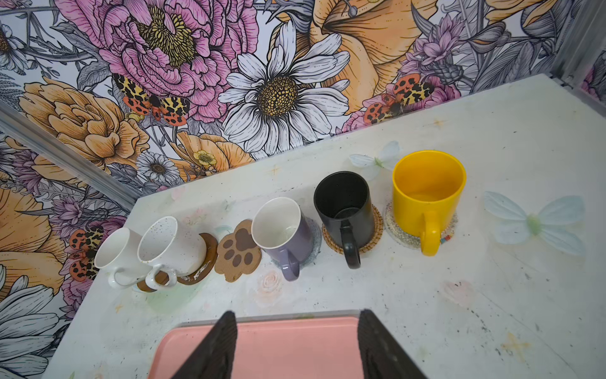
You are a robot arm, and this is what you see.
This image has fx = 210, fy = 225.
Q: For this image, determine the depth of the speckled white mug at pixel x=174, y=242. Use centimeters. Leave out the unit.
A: 38.2
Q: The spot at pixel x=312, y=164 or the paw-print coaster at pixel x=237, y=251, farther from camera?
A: spot at pixel x=312, y=164
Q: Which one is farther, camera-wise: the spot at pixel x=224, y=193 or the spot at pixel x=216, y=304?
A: spot at pixel x=224, y=193
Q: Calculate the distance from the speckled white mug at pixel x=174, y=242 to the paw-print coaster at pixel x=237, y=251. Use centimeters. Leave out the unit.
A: 11.9
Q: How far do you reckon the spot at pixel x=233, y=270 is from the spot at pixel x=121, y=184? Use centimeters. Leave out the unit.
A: 59.4
